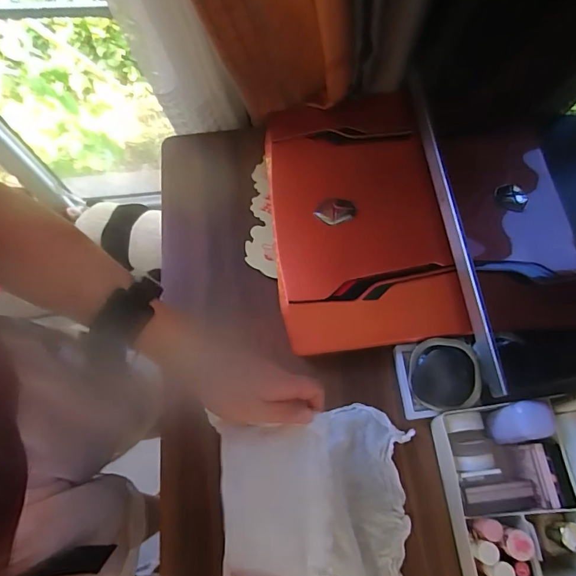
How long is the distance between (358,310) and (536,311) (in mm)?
234

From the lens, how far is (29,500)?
0.367 meters

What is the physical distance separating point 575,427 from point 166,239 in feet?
1.806

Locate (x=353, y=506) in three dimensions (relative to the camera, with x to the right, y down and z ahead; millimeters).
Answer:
(76, 252, 508)

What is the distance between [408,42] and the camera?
0.587 m

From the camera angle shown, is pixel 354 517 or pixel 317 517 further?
pixel 354 517

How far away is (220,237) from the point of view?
630mm

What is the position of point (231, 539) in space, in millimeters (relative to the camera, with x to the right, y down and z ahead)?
(-49, 218, 386)

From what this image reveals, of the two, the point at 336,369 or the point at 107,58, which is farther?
the point at 107,58

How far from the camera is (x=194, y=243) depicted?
0.633 metres

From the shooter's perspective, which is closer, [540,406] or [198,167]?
[540,406]

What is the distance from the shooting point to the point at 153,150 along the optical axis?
1894mm

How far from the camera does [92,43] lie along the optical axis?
1858 millimetres

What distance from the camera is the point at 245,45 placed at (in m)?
0.550

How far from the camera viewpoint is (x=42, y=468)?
0.385m

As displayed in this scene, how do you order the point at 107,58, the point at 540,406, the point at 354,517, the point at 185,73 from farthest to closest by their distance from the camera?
the point at 107,58 → the point at 185,73 → the point at 354,517 → the point at 540,406

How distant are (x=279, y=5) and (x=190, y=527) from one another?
2.011ft

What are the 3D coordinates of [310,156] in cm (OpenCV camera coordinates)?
(3.5, -19.9, 65.0)

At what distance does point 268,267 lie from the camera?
616mm

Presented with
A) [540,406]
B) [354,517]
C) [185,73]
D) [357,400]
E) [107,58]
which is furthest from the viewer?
[107,58]

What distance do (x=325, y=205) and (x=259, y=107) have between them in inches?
7.62

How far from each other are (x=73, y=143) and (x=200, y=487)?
1.597 metres

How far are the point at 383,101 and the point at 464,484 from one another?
0.536m
